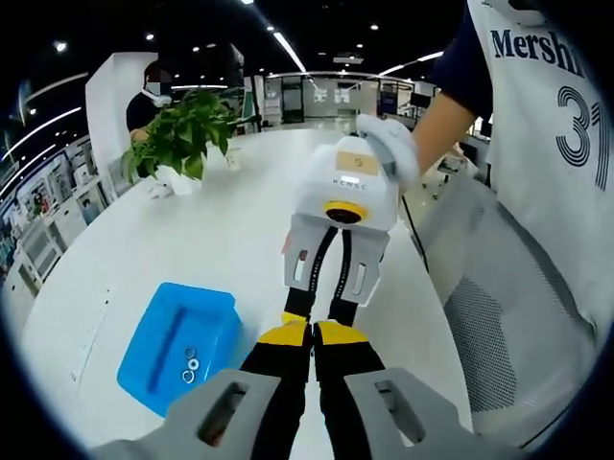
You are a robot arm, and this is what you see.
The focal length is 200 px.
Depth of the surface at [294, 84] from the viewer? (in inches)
199.2
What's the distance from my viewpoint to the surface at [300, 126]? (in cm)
541.9
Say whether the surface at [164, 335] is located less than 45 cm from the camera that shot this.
yes
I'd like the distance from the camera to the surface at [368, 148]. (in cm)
12.5
